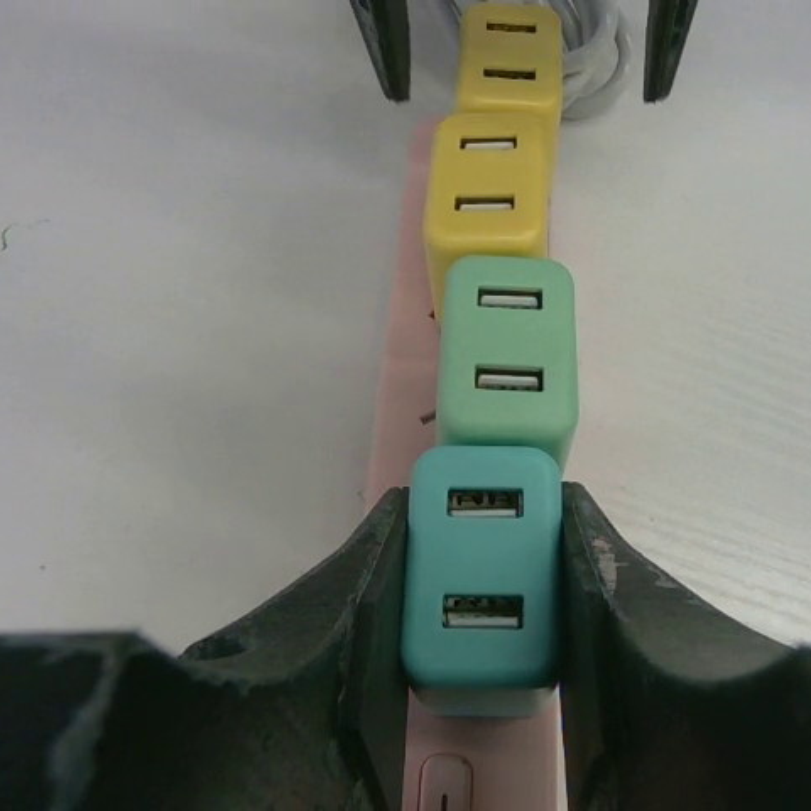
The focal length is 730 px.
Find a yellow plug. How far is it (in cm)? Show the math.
Position in the image: (487, 198)
Opposite edges: (424, 216), (546, 216)
Span in pixels = 546 - 424 = 122 px
Physical span ~ 2.5 cm
Depth = focal length * physical span / span in pixels = 730 * 2.5 / 122 = 15.0 cm
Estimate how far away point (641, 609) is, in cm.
8.5
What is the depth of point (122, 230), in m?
0.25
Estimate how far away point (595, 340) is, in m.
0.23
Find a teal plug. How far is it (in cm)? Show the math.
Position in the image: (507, 397)
Opposite edges: (441, 356), (576, 364)
Span in pixels = sqrt((576 - 441)**2 + (364 - 356)**2) = 135 px
Physical span ~ 2.5 cm
Depth = focal length * physical span / span in pixels = 730 * 2.5 / 135 = 13.5 cm
